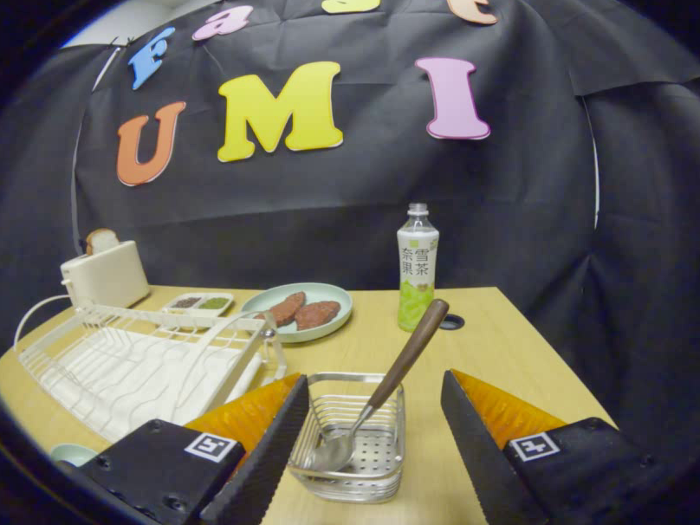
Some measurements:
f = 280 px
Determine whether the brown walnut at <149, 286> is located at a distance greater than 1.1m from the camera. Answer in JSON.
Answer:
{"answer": null}
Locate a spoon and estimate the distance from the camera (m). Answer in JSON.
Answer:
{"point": [383, 392], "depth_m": 0.162}
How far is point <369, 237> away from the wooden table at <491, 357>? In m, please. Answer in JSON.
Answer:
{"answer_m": 0.434}
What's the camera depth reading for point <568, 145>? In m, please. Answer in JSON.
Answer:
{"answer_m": 0.518}
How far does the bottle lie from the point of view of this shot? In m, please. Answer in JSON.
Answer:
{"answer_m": 0.383}
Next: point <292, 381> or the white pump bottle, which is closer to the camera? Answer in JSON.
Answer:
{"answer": null}
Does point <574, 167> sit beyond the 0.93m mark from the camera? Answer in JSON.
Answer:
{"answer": false}
